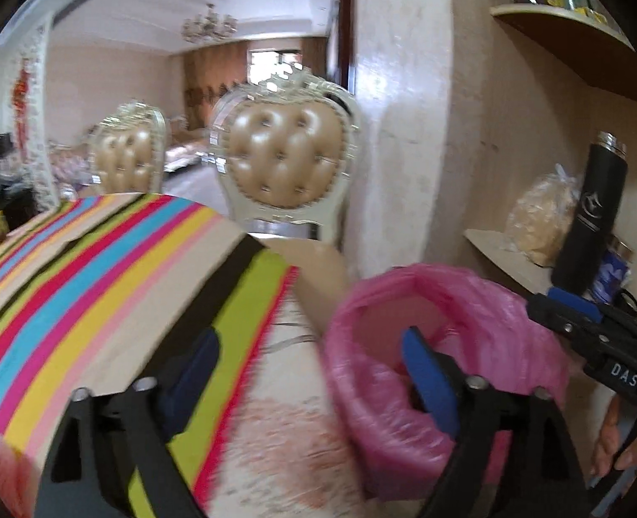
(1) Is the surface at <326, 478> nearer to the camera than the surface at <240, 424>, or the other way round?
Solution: The surface at <326, 478>
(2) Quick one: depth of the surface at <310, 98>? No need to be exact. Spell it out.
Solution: Seventy-nine centimetres
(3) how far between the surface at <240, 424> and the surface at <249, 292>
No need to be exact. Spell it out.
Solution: Fifteen centimetres
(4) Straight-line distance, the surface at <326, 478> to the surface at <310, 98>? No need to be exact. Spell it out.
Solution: Ninety-eight centimetres
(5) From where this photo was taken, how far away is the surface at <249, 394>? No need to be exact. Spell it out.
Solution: Seventeen centimetres
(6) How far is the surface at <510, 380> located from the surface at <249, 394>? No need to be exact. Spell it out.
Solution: Twenty-seven centimetres
